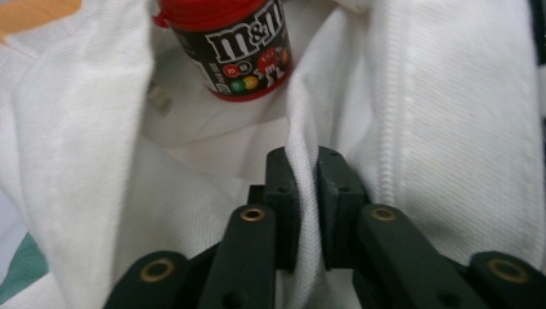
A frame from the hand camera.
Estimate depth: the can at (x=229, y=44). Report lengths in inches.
roughly 5.7 in
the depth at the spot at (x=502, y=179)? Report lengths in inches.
roughly 3.2 in
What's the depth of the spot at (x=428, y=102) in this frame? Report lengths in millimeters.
roughly 89 mm
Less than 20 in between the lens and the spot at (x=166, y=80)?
yes
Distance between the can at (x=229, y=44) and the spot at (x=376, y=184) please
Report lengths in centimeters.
roughly 10.3 cm
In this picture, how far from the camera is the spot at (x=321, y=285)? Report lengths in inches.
roughly 3.1 in
